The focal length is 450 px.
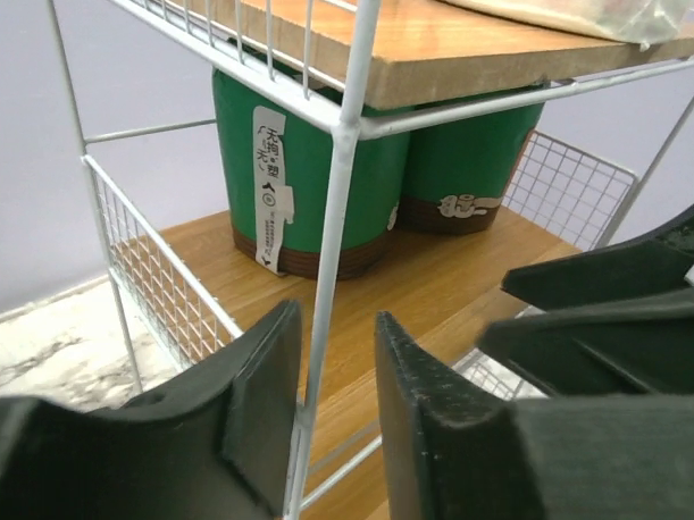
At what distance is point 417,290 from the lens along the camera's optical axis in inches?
11.17

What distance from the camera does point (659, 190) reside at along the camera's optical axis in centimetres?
52.7

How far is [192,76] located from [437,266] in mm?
431

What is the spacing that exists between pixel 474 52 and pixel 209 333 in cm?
18.4

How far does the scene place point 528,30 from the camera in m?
0.134

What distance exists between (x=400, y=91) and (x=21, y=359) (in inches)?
21.92

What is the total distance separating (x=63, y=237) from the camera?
0.541 m

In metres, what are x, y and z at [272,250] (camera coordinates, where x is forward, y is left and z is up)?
(0.266, 0.045, 0.006)

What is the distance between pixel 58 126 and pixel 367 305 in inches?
16.67

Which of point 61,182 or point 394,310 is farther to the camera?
point 61,182

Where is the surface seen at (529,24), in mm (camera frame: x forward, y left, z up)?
(141, -58, 75)

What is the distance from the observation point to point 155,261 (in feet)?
0.835

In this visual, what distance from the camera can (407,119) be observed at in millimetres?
90

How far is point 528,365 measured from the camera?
17.0 cm

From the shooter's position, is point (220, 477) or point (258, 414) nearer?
point (220, 477)

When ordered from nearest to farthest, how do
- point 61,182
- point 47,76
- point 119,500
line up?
point 119,500 < point 47,76 < point 61,182

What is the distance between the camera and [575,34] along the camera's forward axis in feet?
0.466

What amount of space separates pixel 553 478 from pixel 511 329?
0.489 feet

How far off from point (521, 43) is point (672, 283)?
18.0 cm

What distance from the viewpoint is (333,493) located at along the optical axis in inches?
16.07

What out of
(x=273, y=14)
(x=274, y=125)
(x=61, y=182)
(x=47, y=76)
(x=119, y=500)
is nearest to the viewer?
(x=119, y=500)

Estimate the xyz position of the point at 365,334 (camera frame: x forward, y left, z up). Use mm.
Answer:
(248, -10, -42)

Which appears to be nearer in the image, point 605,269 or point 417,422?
point 417,422
